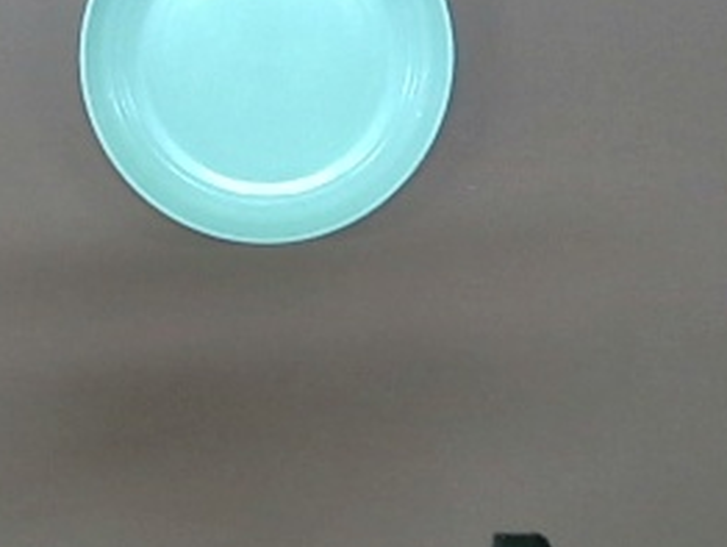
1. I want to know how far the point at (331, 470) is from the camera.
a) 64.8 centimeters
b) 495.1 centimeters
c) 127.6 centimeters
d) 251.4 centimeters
a) 64.8 centimeters
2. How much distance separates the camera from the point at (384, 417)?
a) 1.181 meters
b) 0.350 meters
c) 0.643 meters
c) 0.643 meters
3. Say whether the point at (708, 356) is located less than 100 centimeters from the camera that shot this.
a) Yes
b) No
a) Yes
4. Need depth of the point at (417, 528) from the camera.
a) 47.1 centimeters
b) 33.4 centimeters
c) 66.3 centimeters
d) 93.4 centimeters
c) 66.3 centimeters
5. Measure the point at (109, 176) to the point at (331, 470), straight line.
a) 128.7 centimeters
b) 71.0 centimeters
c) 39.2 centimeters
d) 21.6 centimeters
d) 21.6 centimeters
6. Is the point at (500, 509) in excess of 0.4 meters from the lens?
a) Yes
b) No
a) Yes
